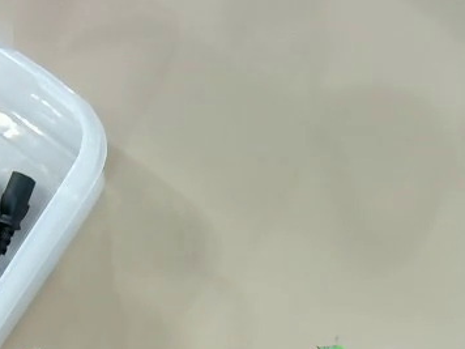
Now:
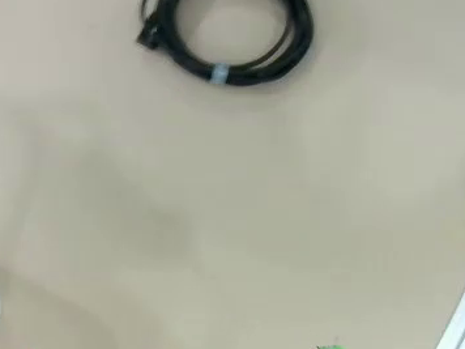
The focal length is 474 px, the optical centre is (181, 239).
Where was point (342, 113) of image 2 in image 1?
[452, 84]
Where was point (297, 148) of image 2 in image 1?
[411, 102]
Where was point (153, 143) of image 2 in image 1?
[287, 65]
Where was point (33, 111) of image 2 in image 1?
[175, 13]
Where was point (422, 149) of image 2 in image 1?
out of view
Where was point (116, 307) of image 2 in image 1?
[225, 206]
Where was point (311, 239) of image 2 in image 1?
[415, 184]
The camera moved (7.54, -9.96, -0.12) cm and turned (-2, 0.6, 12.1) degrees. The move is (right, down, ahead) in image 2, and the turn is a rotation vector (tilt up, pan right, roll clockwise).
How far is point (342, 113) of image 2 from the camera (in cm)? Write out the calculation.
In image 1: (452, 84)
Lens distortion: too large to triangulate
Depth by eye ≈ 37.1 cm
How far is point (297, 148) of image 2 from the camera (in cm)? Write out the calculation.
In image 1: (411, 102)
Lens distortion: too large to triangulate
Depth by eye ≈ 37.2 cm
